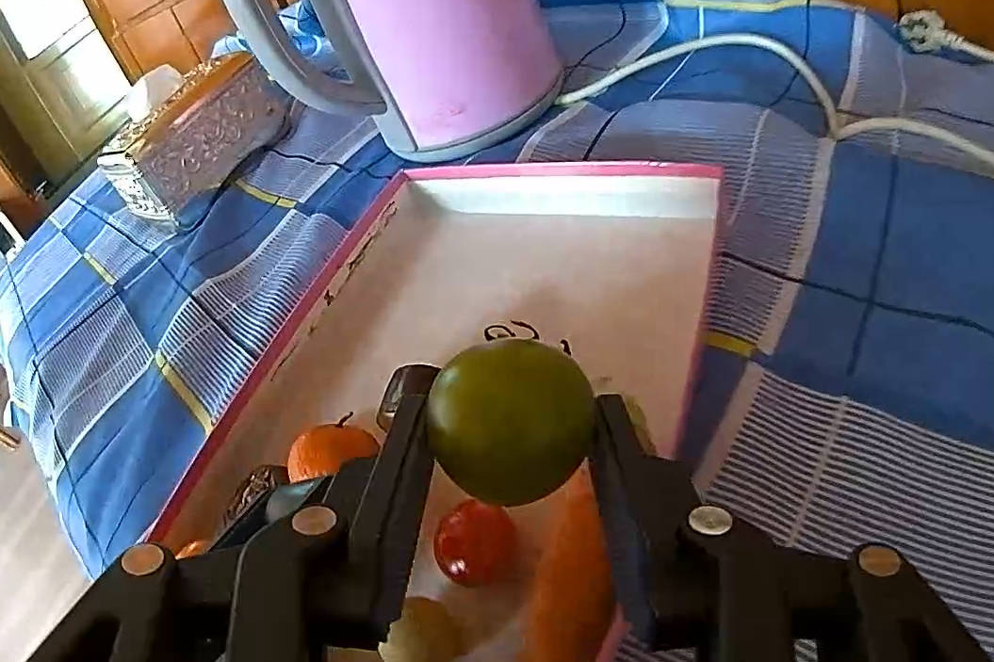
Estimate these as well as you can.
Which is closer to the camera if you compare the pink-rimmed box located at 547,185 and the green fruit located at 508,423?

The green fruit is closest.

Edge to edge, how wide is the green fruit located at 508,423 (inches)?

My estimate is 1.3 in.

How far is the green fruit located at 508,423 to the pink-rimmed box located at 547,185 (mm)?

Looks like 208 mm.

